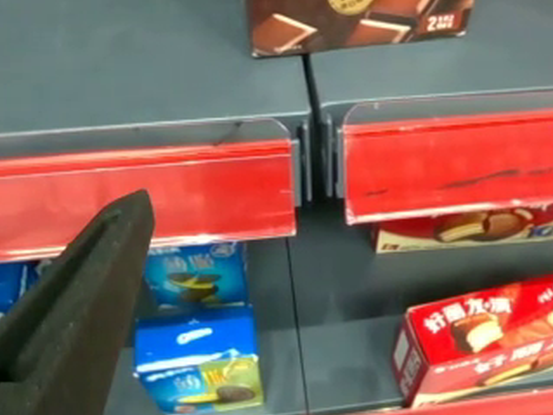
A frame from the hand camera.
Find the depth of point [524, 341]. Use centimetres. 43.2 cm
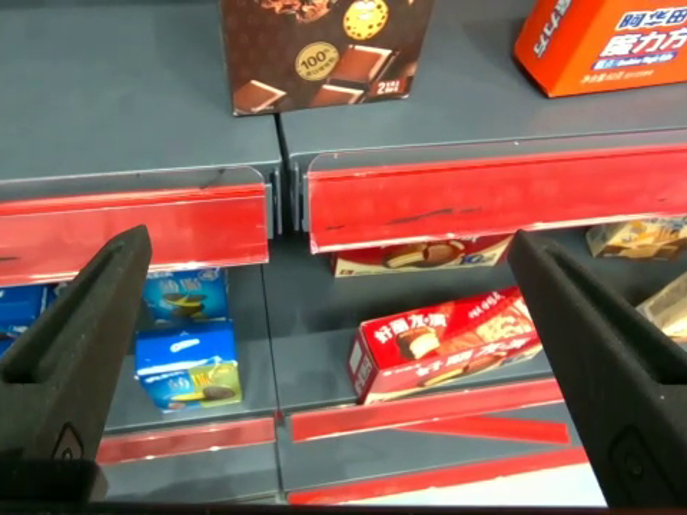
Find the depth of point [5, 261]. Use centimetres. 18.7 cm
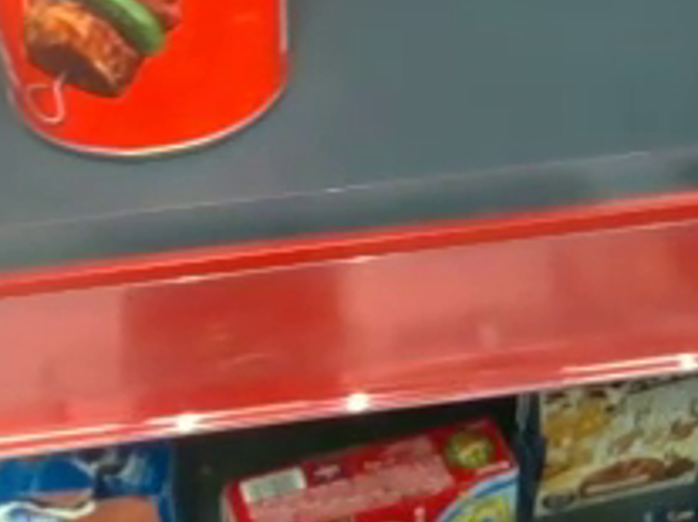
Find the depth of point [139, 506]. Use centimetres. 49.5 cm
